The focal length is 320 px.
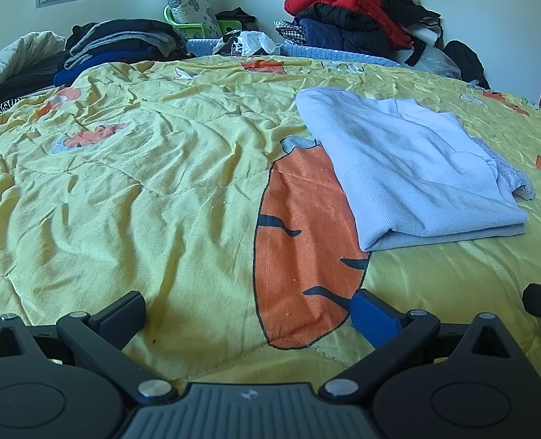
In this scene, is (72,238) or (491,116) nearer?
(72,238)

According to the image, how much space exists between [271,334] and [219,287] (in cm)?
3.6

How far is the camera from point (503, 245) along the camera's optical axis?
0.182 meters

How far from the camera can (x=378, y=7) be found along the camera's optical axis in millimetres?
1273

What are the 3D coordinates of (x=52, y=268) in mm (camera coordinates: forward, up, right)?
(149, -28, -124)

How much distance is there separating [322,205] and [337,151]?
0.043m

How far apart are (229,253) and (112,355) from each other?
0.106m

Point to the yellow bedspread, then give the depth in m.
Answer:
[125, 174], 0.233 m

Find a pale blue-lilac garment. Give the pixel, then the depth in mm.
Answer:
(410, 165), 225 mm

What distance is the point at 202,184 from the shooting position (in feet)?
0.738

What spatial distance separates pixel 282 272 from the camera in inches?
6.42

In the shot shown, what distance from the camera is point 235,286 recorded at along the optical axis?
6.02 inches

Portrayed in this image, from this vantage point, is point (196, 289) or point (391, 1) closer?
point (196, 289)

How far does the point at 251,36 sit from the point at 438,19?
153.1 cm

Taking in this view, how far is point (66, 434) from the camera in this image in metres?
0.039

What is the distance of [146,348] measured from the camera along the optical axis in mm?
122

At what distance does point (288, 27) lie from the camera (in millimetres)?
1455

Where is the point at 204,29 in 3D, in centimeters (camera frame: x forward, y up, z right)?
(177.6, 124.1, -40.9)

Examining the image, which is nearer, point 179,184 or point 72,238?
point 72,238
